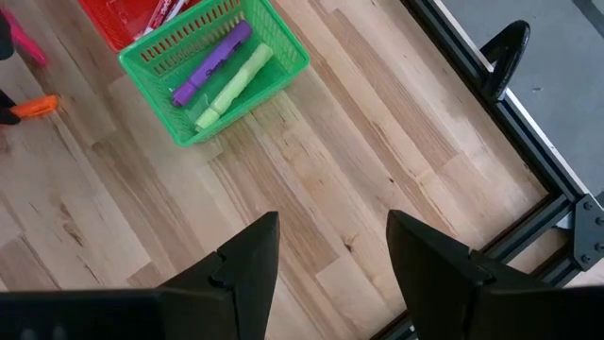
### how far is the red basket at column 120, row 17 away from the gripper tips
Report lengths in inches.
15.0 in.

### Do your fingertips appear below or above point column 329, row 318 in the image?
Above.

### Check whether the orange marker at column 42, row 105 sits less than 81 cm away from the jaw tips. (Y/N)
Y.

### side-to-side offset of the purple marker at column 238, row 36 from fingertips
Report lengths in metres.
0.087 m left.

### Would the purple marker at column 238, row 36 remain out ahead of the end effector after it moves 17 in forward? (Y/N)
N.

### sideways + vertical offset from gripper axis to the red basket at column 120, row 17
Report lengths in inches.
8.9 in left / 3.8 in up.

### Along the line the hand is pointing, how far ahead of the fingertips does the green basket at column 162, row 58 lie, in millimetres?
243 mm.

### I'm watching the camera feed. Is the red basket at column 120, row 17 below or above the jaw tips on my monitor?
Above.

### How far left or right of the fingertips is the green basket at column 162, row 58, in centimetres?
16.3 cm left.

